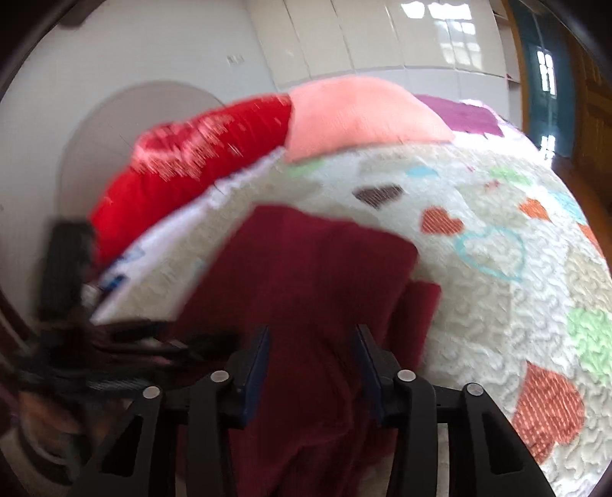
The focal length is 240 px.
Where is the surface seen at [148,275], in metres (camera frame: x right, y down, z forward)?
(-0.321, 0.012, 0.400)

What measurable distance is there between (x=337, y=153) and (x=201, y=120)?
1.632 feet

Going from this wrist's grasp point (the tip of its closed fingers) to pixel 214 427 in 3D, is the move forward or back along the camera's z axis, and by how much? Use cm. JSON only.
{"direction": "back", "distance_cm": 7.8}

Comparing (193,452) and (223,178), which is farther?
(223,178)

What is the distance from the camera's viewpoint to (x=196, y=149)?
0.557 meters

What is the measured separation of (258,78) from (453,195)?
2534mm

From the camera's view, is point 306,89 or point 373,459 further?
point 306,89

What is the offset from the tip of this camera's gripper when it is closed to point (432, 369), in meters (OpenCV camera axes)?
(0.107, 0.049, 0.041)

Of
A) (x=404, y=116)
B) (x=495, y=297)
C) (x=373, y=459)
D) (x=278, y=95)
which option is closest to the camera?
(x=373, y=459)

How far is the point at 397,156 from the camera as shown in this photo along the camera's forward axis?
469mm

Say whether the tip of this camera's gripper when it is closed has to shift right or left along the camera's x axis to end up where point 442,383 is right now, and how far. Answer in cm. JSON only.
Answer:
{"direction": "right", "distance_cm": 11.2}

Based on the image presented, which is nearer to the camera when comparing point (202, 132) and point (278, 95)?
point (202, 132)

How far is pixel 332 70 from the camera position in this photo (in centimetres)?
167.6

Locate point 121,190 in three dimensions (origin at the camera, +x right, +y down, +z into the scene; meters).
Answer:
(-0.504, -0.216, 0.468)

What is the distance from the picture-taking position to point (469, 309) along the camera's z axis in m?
0.195

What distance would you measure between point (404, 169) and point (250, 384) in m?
0.475

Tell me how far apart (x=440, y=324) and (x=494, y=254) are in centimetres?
13.0

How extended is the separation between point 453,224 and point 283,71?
8.656 ft

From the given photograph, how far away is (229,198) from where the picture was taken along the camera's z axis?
542 mm

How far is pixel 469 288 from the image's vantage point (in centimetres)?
21.2

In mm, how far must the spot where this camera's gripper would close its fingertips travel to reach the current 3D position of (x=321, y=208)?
311

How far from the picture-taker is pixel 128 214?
0.479 meters

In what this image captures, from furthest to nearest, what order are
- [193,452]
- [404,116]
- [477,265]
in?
[404,116] → [477,265] → [193,452]

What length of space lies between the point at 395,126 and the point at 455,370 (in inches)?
22.02

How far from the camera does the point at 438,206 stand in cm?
31.7

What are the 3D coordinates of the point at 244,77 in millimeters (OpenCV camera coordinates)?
(-623, -1896, 1704)

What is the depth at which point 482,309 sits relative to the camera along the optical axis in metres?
0.189
